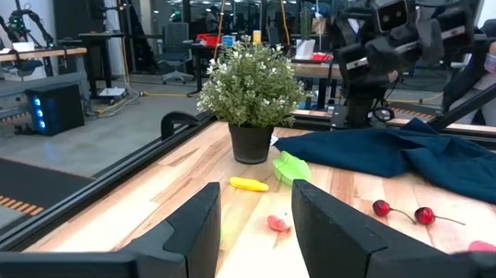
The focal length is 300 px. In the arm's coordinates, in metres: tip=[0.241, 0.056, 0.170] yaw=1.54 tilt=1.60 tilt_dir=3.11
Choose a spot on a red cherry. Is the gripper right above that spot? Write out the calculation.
Red cherry: pixel (423, 214)
Going straight down, the gripper lands: below the picture
Error right in the picture: about 0.246 m
Error up in the picture: about 0.239 m
Picture right, in the arm's axes = (cos(yaw), sin(yaw)) = (cos(1.54), sin(1.54)) = (0.031, 1.000)
Picture up, in the arm's axes = (-sin(yaw), cos(yaw)) = (-1.000, 0.031)
Move = error right * picture right + error up * picture up = 0.246 * (0.031, 1.000) + 0.239 * (-1.000, 0.031) = (-0.231, 0.253) m
Goal = tip + move = (0.241, 0.056) + (-0.231, 0.253) = (0.010, 0.309) m
Distance to move = sqrt((-0.231)^2 + 0.253^2) = 0.343 m
Lined up (within 0.02 m)? 0.343 >= 0.02, so no
